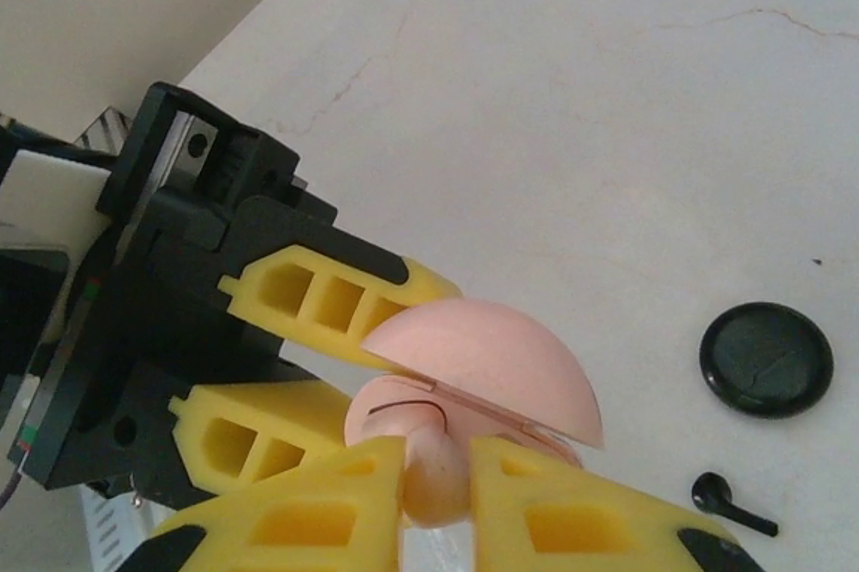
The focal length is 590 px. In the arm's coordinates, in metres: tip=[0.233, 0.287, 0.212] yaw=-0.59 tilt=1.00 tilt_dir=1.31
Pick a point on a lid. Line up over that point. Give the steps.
Lid: at (485, 352)
Where the gripper would land: (439, 463)
Error right in the image ≈ 0.009 m
Error up in the image ≈ 0.018 m
Image right, in the arm's axes = (cos(yaw), sin(yaw)) = (cos(-0.59), sin(-0.59)) = (0.831, -0.556)
Image up, in the arm's axes = (-sin(yaw), cos(yaw)) = (0.556, 0.831)
Move = error right × image right + error up × image up = 0.009 × (0.831, -0.556) + 0.018 × (0.556, 0.831) = (0.017, 0.010) m
Goal = tip + move = (0.233, 0.287) + (0.017, 0.010) = (0.250, 0.297) m
Distance to move = √(0.017² + 0.010²) = 0.01972 m
Lined up before the move (within 0.02 m)? 0.01972 < 0.02, so yes
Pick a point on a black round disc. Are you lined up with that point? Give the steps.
Black round disc: at (767, 365)
Where the gripper would land: (439, 463)
Error right in the image ≈ 0.061 m
Error up in the image ≈ 0.055 m
Image right, in the arm's axes = (cos(yaw), sin(yaw)) = (cos(-0.59), sin(-0.59)) = (0.831, -0.556)
Image up, in the arm's axes = (-sin(yaw), cos(yaw)) = (0.556, 0.831)
Move = error right × image right + error up × image up = 0.061 × (0.831, -0.556) + 0.055 × (0.556, 0.831) = (0.081, 0.012) m
Goal = tip + move = (0.233, 0.287) + (0.081, 0.012) = (0.314, 0.299) m
Distance to move = √(0.081² + 0.012²) = 0.082 m
Lined up (within 0.02 m)? 0.082 ≥ 0.02, so no
